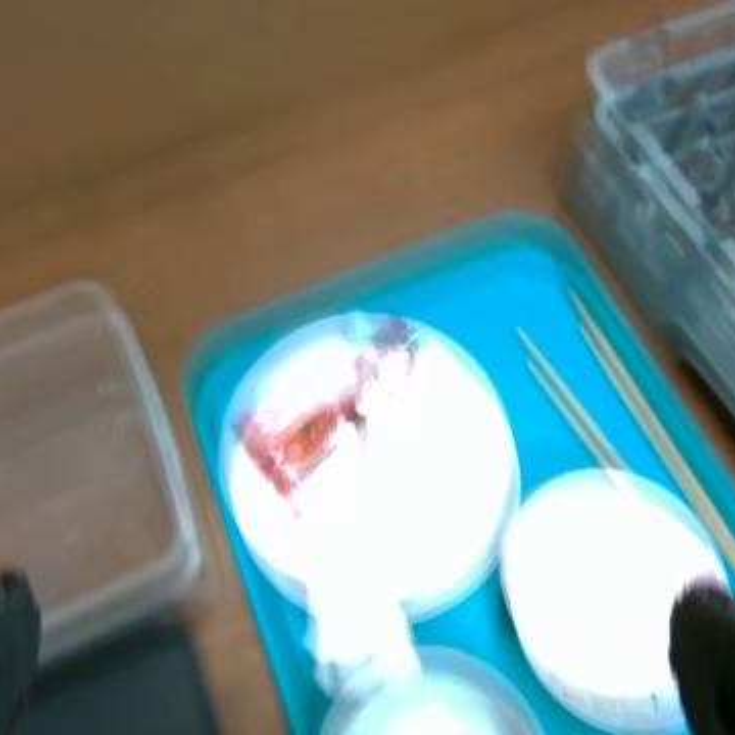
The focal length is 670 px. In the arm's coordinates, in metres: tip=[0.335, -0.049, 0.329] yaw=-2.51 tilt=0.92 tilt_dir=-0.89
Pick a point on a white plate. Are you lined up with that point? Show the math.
White plate: pixel (417, 491)
Spot straight below the gripper: (386, 673)
Gap right in the image ≈ 0.020 m
Gap up in the image ≈ 0.113 m
Image right, in the arm's axes = (cos(yaw), sin(yaw)) = (cos(-2.51), sin(-2.51)) = (-0.807, -0.590)
Image up, in the arm's axes = (-sin(yaw), cos(yaw)) = (0.590, -0.807)
Move = gap right × image right + gap up × image up = 0.020 × (-0.807, -0.590) + 0.113 × (0.590, -0.807) = (0.051, -0.103) m
Goal = tip + move = (0.335, -0.049) + (0.051, -0.103) = (0.386, -0.152) m
Distance to move = √(0.051² + (-0.103)²) = 0.115 m
Lined up (within 0.02 m)? 0.115 ≥ 0.02, so no
